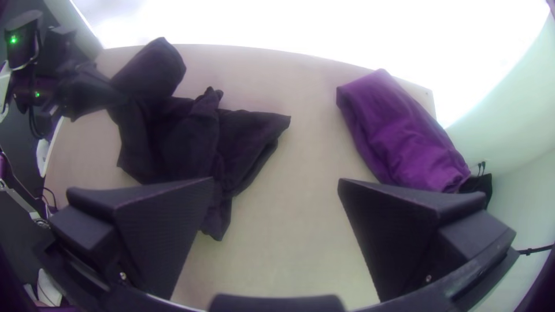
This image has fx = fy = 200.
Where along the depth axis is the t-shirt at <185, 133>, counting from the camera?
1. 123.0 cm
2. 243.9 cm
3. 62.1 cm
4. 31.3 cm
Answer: 4
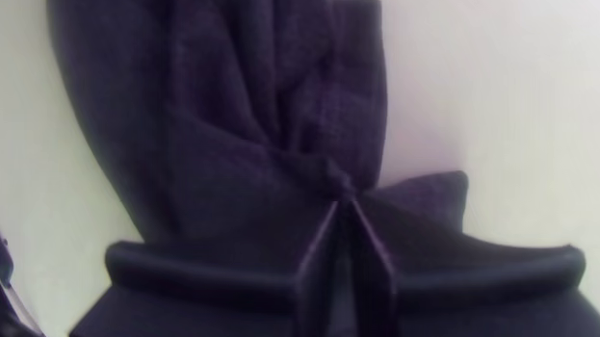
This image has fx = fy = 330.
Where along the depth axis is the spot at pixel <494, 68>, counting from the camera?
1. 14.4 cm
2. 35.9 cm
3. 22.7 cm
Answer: 1
